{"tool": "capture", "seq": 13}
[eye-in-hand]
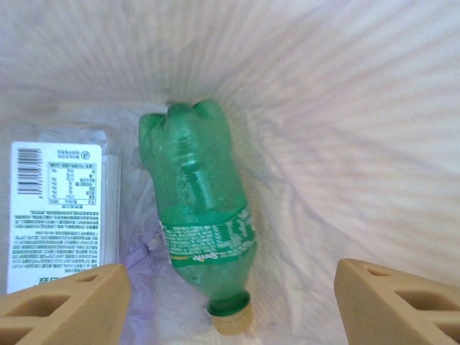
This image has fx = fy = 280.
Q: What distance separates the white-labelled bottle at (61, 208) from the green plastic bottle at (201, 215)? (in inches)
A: approximately 3.5 inches
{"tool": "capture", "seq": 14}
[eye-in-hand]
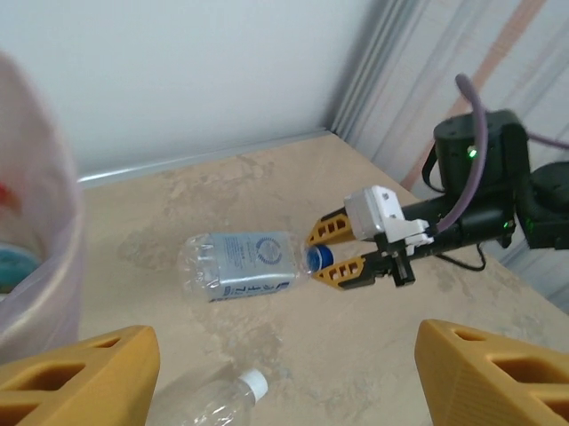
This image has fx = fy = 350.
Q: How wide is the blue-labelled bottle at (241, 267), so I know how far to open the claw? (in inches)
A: approximately 2.3 inches
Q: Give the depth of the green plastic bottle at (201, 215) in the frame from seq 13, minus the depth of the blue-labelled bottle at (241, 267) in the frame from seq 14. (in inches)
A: -5.8 inches
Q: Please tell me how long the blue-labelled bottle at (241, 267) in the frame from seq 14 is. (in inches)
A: approximately 6.2 inches
